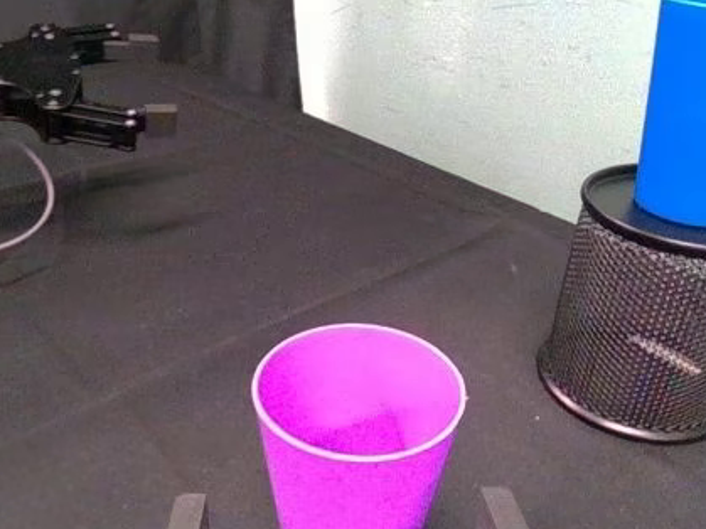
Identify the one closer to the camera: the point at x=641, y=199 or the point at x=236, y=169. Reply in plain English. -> Of the point at x=641, y=199 and the point at x=236, y=169, the camera is closer to the point at x=641, y=199.
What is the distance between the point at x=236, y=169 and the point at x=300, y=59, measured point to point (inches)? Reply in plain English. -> The direct distance between the point at x=236, y=169 and the point at x=300, y=59 works out to 23.3 inches.
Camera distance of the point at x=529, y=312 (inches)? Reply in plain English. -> The depth of the point at x=529, y=312 is 15.3 inches.
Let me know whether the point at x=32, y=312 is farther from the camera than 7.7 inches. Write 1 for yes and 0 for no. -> 1
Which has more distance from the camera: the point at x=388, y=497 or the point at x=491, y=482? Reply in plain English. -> Between the point at x=491, y=482 and the point at x=388, y=497, the more distant from the lens is the point at x=491, y=482.
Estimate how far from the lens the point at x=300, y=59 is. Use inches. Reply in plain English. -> Measured from the camera, the point at x=300, y=59 is 43.1 inches away.
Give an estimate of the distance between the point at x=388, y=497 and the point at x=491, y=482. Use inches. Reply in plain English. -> Going straight from the point at x=388, y=497 to the point at x=491, y=482 covers 4.2 inches.
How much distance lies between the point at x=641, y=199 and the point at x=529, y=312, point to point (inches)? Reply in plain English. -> The straight-line distance between the point at x=641, y=199 and the point at x=529, y=312 is 4.5 inches.
